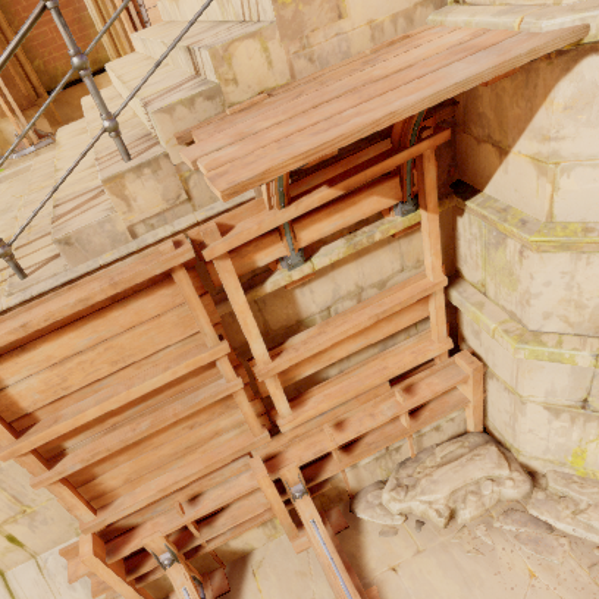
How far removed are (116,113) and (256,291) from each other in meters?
1.55

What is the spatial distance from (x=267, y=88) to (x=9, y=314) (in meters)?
2.29

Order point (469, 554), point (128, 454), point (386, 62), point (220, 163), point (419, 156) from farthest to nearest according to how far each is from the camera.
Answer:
point (469, 554), point (128, 454), point (419, 156), point (386, 62), point (220, 163)

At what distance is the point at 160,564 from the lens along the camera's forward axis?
4.17 meters

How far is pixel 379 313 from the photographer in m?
4.18

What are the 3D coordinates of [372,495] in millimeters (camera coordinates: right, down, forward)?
(781, 2158, 5009)

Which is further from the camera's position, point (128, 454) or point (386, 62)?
point (128, 454)

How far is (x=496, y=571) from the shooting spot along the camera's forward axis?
168 inches

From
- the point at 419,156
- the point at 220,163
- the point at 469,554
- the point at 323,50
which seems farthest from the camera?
the point at 469,554

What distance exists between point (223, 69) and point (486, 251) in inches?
97.0

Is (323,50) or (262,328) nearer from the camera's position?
(323,50)

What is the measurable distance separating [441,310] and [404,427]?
1.30 metres

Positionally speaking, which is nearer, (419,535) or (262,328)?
(262,328)

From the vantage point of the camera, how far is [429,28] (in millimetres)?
3424

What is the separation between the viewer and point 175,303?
3.48 meters

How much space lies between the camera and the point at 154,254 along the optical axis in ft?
10.6

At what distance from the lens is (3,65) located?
2.72 meters

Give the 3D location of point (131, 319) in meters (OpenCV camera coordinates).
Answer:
(-1.25, 0.16, 3.40)

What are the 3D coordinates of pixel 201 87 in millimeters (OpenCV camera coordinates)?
(-645, -1350, 3149)

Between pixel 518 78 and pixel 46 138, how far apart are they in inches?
271

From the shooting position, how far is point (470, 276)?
14.6 feet

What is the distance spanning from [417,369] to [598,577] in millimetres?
2359

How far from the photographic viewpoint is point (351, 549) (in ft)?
15.4
